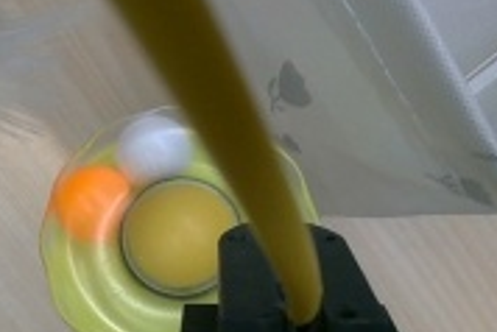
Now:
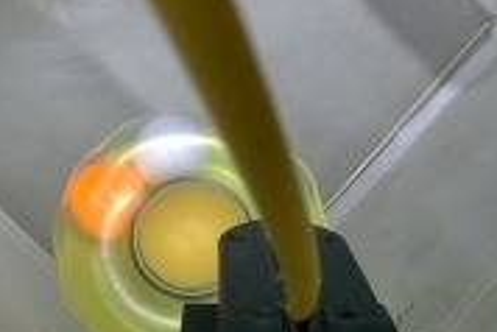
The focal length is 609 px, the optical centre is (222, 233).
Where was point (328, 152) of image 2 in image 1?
[453, 48]
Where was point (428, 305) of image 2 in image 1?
out of view
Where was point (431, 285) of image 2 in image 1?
out of view
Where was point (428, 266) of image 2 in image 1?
out of view
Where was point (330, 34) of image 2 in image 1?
out of view
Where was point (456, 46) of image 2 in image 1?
out of view
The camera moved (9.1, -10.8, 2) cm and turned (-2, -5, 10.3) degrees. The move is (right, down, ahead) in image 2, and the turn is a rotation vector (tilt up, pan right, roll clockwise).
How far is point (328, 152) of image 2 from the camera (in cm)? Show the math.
In image 1: (453, 48)
Lens distortion: small
Without the rotation = (453, 48) rotated by (2, 5, -10.3) degrees = (478, -28)
Parallax in y = -28 - 152 = -180 px
Pixels from centre = -28 - 233 = -261 px
Depth = (focal length · move down - pixels from centre · move ahead) / parallax = (609 · (-10.8) - (-261) · 2) / (-180) = (-6577.2 - (-522)) / (-180) = -6055.2 / (-180) = 33.6 cm
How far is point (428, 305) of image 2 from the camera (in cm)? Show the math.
In image 1: out of view, so can't triangulate
Depth by eye ≈ 18.9 cm
